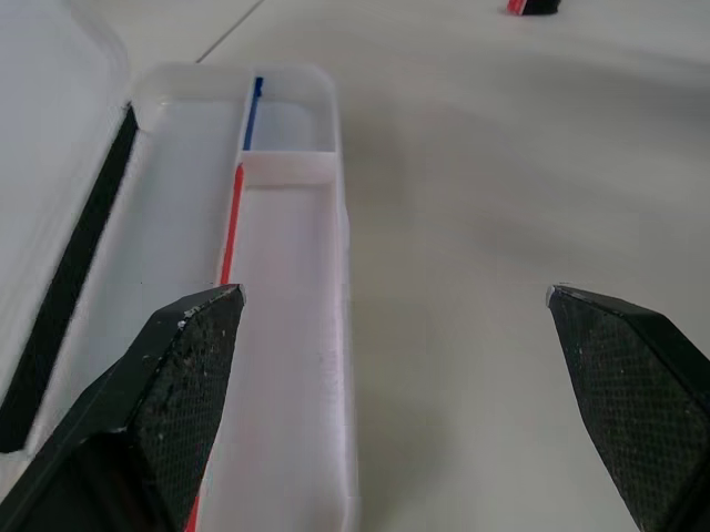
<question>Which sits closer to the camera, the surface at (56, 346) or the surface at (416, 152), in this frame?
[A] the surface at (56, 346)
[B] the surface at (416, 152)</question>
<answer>[A] the surface at (56, 346)</answer>
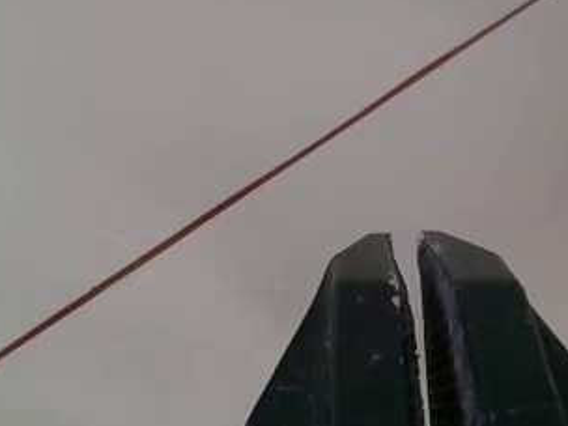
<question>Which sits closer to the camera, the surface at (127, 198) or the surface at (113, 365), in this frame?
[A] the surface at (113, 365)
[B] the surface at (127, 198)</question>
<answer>[A] the surface at (113, 365)</answer>
